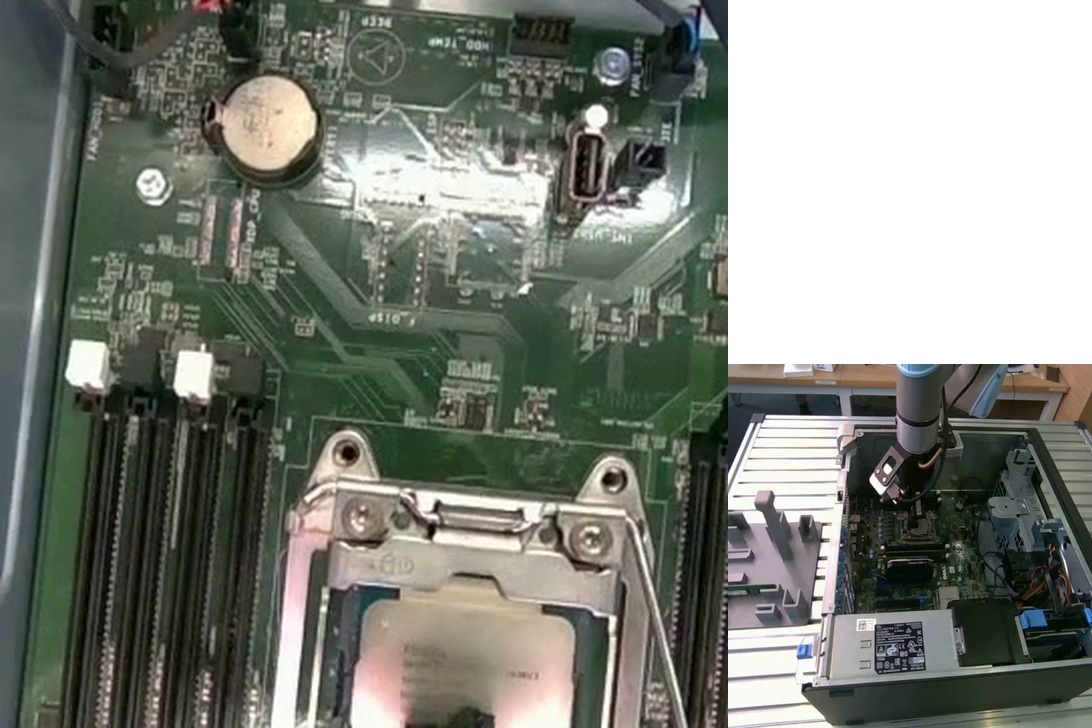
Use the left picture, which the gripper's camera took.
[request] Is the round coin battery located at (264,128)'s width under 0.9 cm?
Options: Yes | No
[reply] No
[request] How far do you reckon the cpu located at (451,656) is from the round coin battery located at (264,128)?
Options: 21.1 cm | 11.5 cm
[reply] 11.5 cm
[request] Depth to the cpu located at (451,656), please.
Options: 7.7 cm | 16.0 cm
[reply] 16.0 cm
